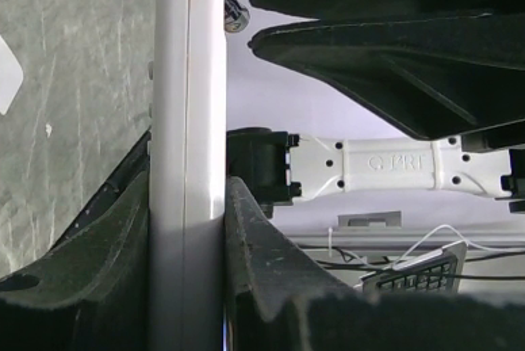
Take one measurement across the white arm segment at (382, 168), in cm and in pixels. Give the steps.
Real size ~ 19.3 cm
Edges: (290, 168), (510, 168)
Apparent size = 510 - 290 = 220 px
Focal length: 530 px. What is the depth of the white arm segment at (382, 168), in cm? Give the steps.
Distance from the camera = focal length * real size / apparent size = 530 * 19.3 / 220 = 46.5 cm
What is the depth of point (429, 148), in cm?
48.4
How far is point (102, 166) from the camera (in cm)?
44.5
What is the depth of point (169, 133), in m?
0.112
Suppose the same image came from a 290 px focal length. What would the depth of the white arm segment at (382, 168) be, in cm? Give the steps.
Distance from the camera = focal length * real size / apparent size = 290 * 19.3 / 220 = 25.4 cm
